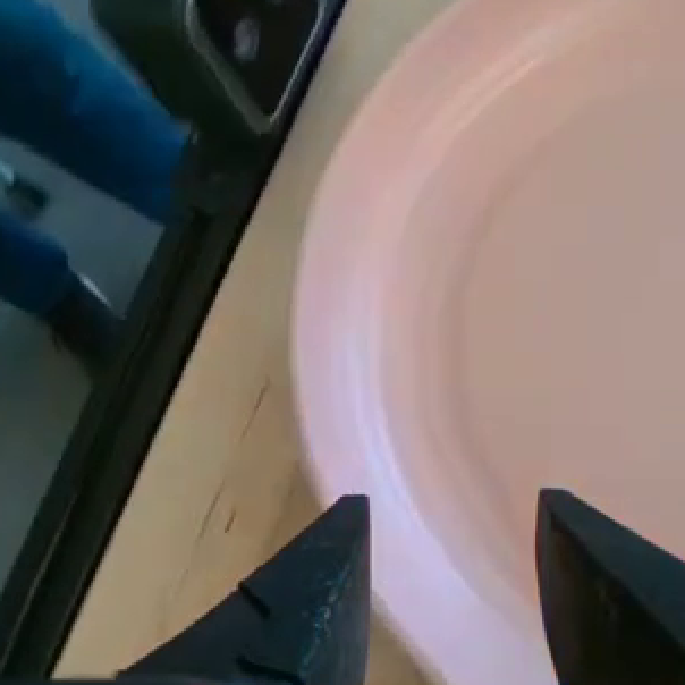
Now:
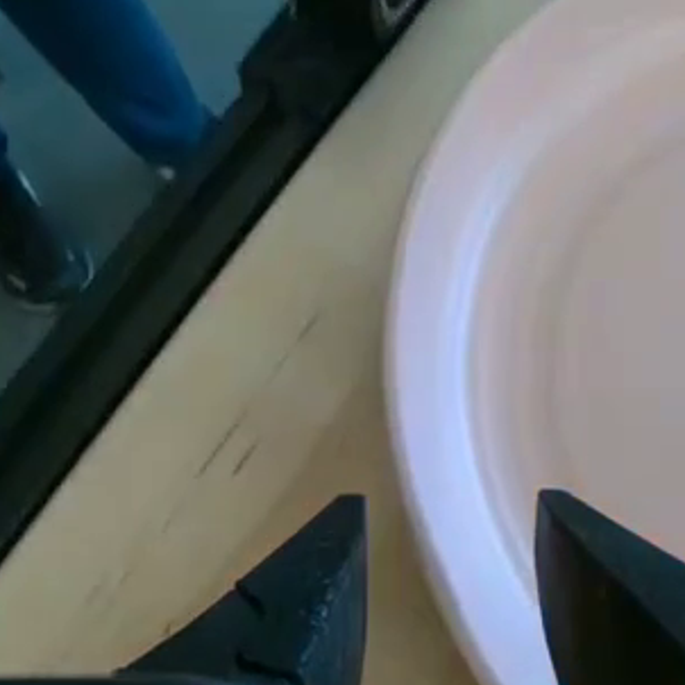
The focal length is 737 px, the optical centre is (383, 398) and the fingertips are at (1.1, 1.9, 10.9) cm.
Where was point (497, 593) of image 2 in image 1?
[456, 614]
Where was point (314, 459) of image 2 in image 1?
[285, 508]
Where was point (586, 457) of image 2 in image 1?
[513, 476]
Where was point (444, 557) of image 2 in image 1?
[382, 591]
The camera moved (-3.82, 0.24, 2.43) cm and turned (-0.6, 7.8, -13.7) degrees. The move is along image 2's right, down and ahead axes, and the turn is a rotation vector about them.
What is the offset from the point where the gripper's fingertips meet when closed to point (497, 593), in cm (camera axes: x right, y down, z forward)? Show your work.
Same point in image 1: (456, 614)
Lens distortion: small
With the camera's turn undone = (456, 614) rotated by (0.6, -7.8, 13.7) degrees = (304, 605)
Disparity in x = 304 - 497 = -193 px
Pixels from centre = 304 - 383 = -79 px
Depth = (focal length * move right - pixels from centre * move ahead) / disparity = (737 * (-3.82) - (-79) * 2.43) / (-193) = (-2815.34 - (-191.97)) / (-193) = -2623.37 / (-193) = 13.6 cm
Right of the camera = (x - centre x) * depth / focal length = (497 - 383) * 13.6 / 737 = 2.1 cm
Down from the camera = (y - centre y) * depth / focal length = (593 - 398) * 13.6 / 737 = 3.6 cm
Offset = (right, down, depth) - fingertips = (2.1, 3.6, 13.6) - (1.1, 1.9, 10.9) = (1.0, 1.7, 2.7) cm
Between the fingers? no
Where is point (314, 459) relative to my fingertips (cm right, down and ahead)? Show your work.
Same point in image 1: (285, 508)
Lens distortion: small
With the camera's turn undone = (285, 508) rotated by (0.6, -7.8, 13.7) degrees = (158, 464)
Disparity in x = 158 - 314 = -156 px
Pixels from centre = 158 - 383 = -225 px
Depth = (focal length * move right - pixels from centre * move ahead) / disparity = (737 * (-3.82) - (-225) * 2.43) / (-156) = (-2815.34 - (-546.75)) / (-156) = -2268.59 / (-156) = 14.5 cm
Right of the camera = (x - centre x) * depth / focal length = (314 - 383) * 14.5 / 737 = -1.4 cm
Down from the camera = (y - centre y) * depth / focal length = (459 - 398) * 14.5 / 737 = 1.2 cm
Offset = (right, down, depth) - fingertips = (-1.4, 1.2, 14.5) - (1.1, 1.9, 10.9) = (-2.5, -0.7, 3.6) cm
Between the fingers? no
